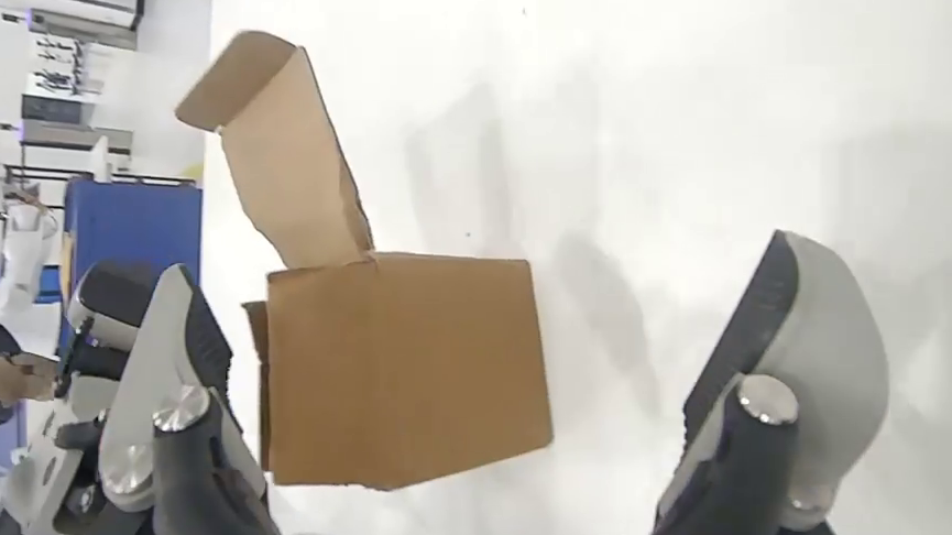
After a left-right mirror of this image, would the lid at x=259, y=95 sit in the right or left half?
right
If this photo were rotated 180 degrees, would the lid end up left of centre?
no
